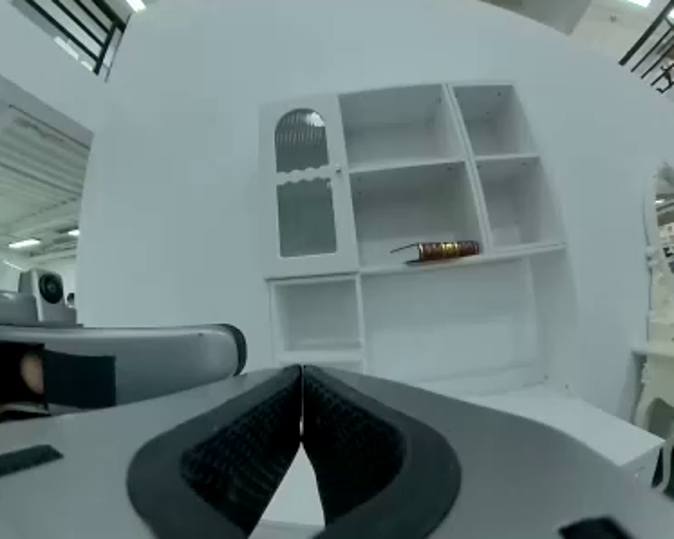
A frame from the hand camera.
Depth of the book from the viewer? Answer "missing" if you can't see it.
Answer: 76.9 centimetres
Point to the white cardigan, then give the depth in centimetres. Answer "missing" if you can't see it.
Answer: missing
